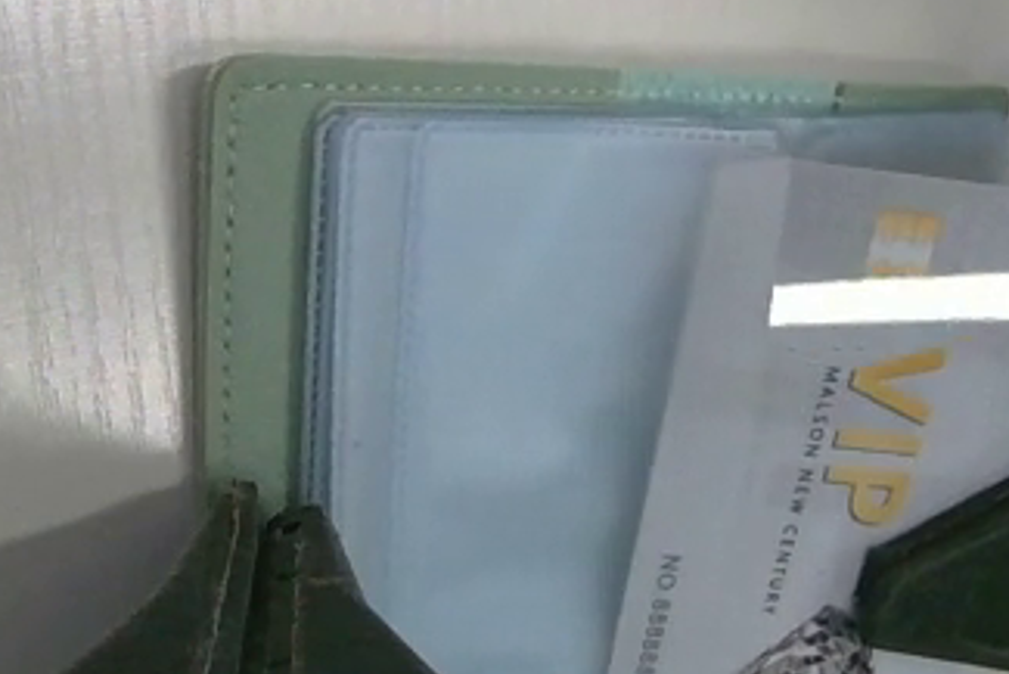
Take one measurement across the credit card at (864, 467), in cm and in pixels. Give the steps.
Real span ~ 4.7 cm
Edges: (662, 423), (977, 492)
Apparent span = sqrt((977 - 662)**2 + (492 - 423)**2) = 322 px
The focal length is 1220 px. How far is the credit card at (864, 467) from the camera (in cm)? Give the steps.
Depth = focal length * real span / apparent span = 1220 * 4.7 / 322 = 17.8 cm
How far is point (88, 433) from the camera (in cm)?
13.8
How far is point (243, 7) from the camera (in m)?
0.139
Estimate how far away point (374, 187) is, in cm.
14.2
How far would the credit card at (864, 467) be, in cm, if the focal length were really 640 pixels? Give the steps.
Depth = focal length * real span / apparent span = 640 * 4.7 / 322 = 9.3 cm
